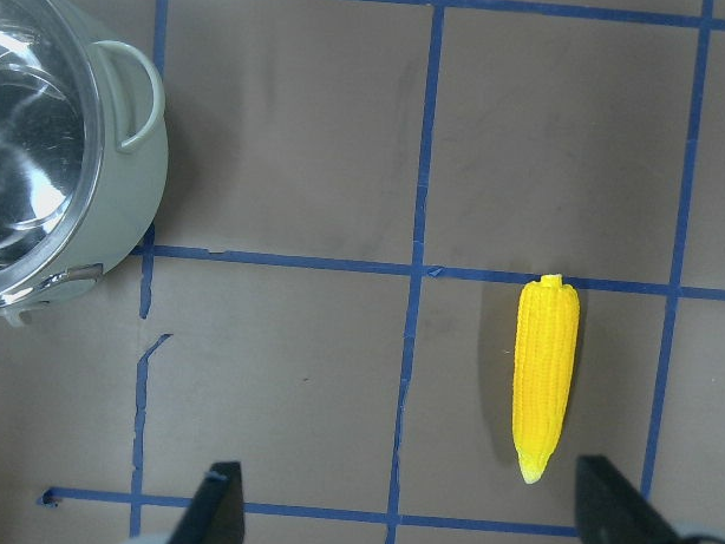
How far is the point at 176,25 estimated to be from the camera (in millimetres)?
478

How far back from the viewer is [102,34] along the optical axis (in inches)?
15.36

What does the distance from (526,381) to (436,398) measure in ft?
0.276

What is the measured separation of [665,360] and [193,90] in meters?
0.490

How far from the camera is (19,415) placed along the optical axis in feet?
1.664

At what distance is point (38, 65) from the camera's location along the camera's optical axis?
0.425 meters

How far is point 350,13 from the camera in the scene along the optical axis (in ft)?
1.561

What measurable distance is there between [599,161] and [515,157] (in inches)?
2.93

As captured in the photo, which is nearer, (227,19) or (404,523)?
(227,19)

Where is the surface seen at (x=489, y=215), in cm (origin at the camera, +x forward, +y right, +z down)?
(49.0, 11.3, -5.1)

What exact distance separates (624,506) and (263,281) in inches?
16.05

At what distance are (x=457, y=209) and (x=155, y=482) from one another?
37.7cm

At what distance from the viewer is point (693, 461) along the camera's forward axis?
50.7 centimetres

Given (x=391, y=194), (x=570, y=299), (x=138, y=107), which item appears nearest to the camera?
(x=138, y=107)

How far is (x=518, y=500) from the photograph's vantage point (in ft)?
1.676

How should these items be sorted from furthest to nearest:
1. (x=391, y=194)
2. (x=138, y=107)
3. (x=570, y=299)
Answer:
(x=391, y=194)
(x=570, y=299)
(x=138, y=107)

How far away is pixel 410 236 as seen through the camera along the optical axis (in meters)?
0.492

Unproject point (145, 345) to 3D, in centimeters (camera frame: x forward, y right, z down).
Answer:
(50.1, -19.8, 6.7)

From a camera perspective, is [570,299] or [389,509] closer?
[570,299]

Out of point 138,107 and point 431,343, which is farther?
point 431,343

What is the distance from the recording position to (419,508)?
0.512m

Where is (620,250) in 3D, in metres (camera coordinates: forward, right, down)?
(0.491, 0.232, -0.019)

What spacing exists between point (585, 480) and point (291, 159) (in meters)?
0.398
